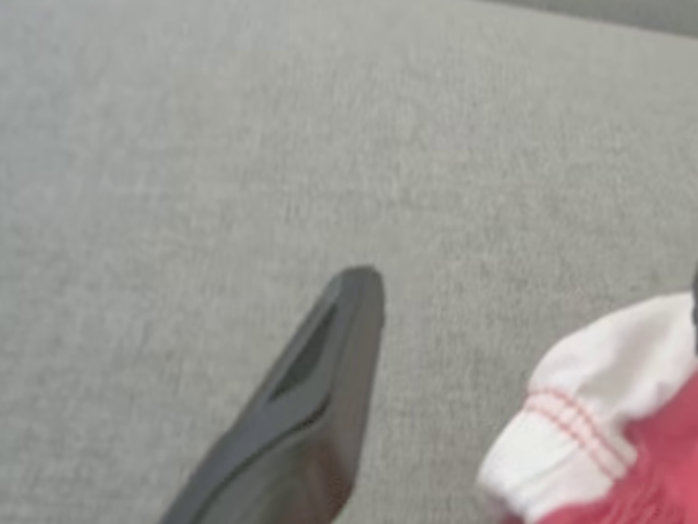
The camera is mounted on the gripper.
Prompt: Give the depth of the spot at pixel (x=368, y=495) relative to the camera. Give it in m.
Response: Approximately 0.152 metres.

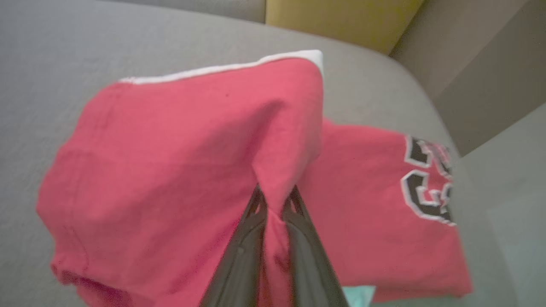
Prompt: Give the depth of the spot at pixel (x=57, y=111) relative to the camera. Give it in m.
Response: Approximately 0.182 metres.

